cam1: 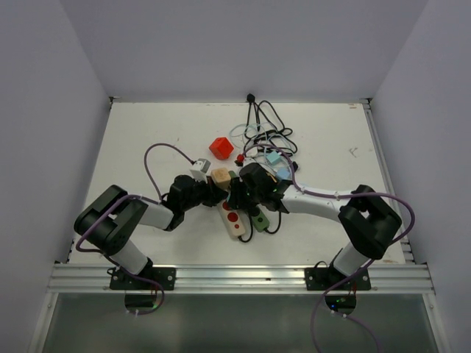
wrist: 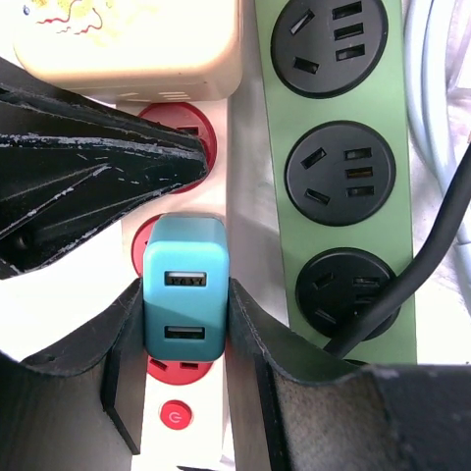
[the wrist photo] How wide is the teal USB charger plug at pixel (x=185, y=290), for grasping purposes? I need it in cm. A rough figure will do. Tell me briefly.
The width of the teal USB charger plug at pixel (x=185, y=290) is 3 centimeters.
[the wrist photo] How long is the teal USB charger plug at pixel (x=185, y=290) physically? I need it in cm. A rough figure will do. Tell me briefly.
Tip to tip, the teal USB charger plug at pixel (x=185, y=290) measures about 5 centimeters.
